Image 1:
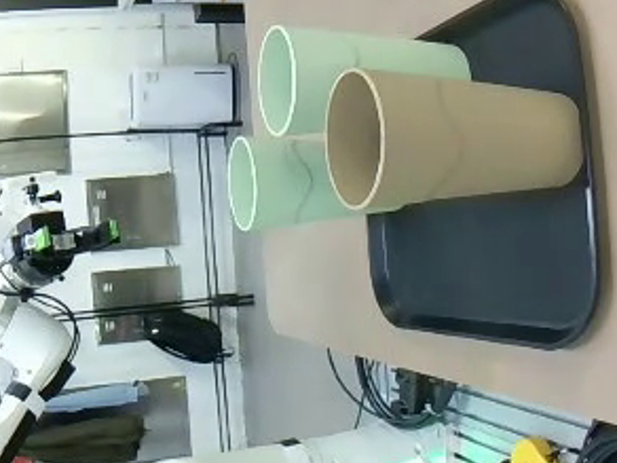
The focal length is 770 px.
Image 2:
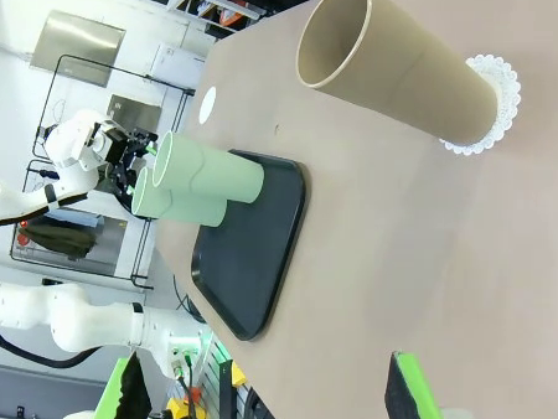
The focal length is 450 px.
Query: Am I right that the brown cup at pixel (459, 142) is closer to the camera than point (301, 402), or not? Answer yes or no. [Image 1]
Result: Yes
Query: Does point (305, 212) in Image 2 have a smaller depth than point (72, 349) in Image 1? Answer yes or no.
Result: Yes
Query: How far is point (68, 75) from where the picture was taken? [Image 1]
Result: Around 4.26m
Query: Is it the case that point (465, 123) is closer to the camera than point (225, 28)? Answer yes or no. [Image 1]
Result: Yes
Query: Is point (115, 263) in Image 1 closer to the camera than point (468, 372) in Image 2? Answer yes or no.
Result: No
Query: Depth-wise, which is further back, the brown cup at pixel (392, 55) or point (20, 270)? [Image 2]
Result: Point (20, 270)
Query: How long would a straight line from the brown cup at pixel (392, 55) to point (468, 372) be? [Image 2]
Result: Around 0.24m
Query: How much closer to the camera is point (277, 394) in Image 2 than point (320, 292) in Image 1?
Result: 0.44m
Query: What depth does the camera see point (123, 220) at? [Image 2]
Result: Around 4.31m
